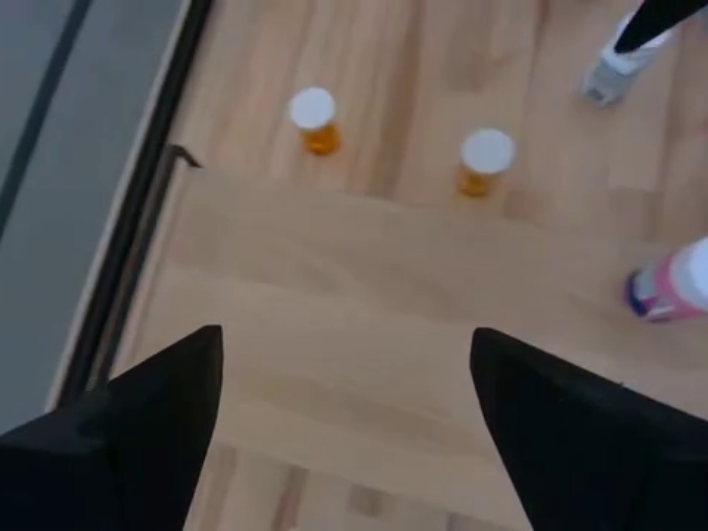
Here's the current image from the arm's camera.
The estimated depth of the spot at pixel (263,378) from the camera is 33 centimeters.
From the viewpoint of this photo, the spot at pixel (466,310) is 33 centimeters away.
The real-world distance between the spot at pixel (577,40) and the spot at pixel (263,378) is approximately 49 centimeters.
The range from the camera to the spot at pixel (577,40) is 54 centimeters.
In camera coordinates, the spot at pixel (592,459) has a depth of 7 centimeters.
